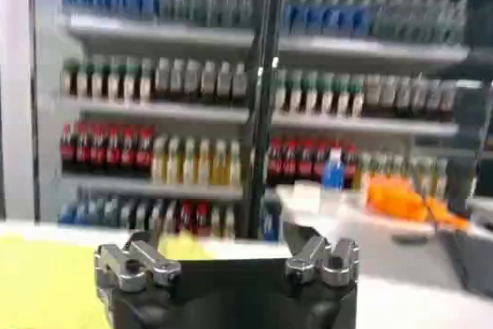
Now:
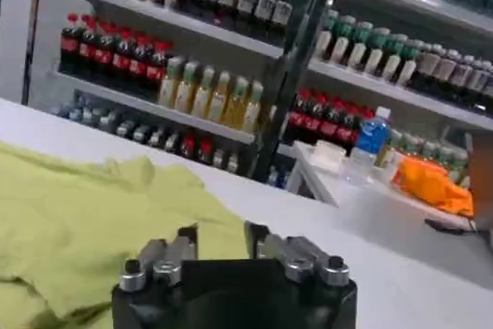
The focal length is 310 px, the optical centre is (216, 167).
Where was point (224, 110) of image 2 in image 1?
[210, 174]
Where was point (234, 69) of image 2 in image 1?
[212, 137]
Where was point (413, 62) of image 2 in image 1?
[360, 94]
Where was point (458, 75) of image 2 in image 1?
[401, 96]
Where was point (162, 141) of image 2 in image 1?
[162, 213]
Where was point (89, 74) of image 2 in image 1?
[88, 172]
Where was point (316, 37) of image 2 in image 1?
[272, 95]
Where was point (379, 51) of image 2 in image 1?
[329, 92]
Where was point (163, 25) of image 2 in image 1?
[143, 116]
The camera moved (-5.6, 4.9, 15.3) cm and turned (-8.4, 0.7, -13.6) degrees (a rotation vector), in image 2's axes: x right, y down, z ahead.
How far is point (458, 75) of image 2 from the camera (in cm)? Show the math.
In image 1: (401, 96)
Lens distortion: small
With the camera's turn undone = (401, 96) rotated by (8.4, -0.7, 13.6) degrees = (419, 95)
Disparity in x = 419 - 458 = -39 px
Pixels from centre = 419 - 216 = 203 px
Depth = (focal length * move right - pixels from centre * move ahead) / disparity = (310 * (-5.6) - 203 * 15.3) / (-39) = (-1736 - 3105.9) / (-39) = -4841.9 / (-39) = 124.2 cm
